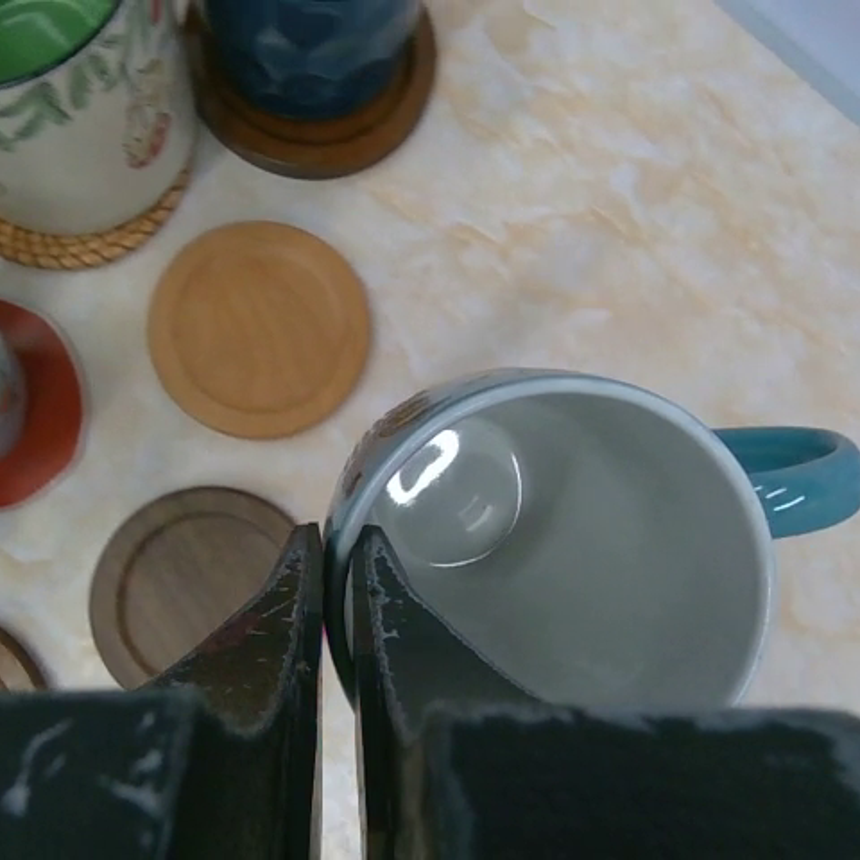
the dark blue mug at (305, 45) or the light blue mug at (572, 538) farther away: dark blue mug
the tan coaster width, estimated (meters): 0.09
